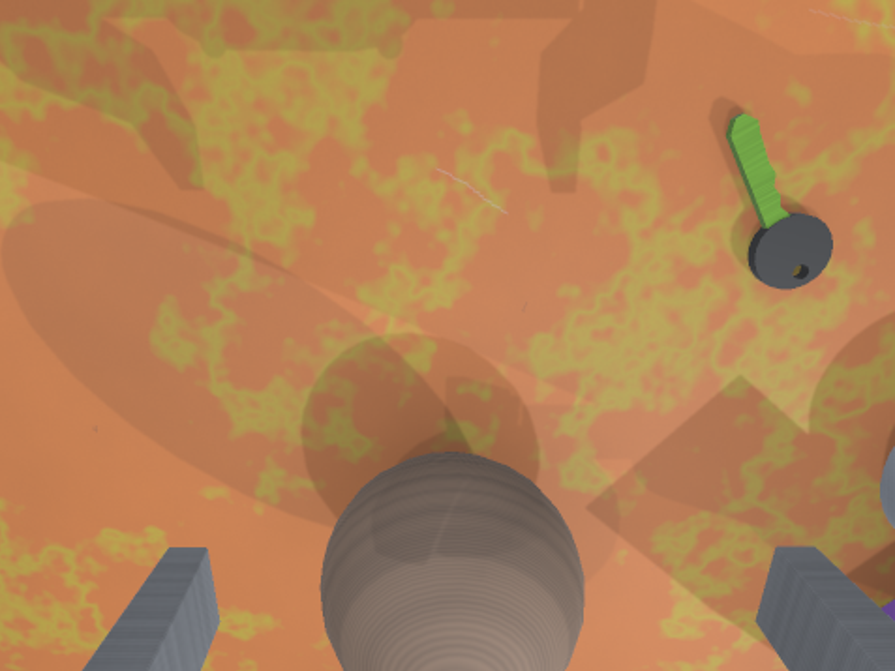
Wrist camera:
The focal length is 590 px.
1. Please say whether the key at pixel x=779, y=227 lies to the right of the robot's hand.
Yes.
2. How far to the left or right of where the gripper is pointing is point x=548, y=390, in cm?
2.7 cm to the right.
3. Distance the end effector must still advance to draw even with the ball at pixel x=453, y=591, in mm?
29 mm.
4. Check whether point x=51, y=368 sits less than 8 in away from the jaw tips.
Yes.
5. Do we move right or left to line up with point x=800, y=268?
Right.
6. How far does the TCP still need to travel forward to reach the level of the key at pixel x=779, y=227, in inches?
3.3 in.
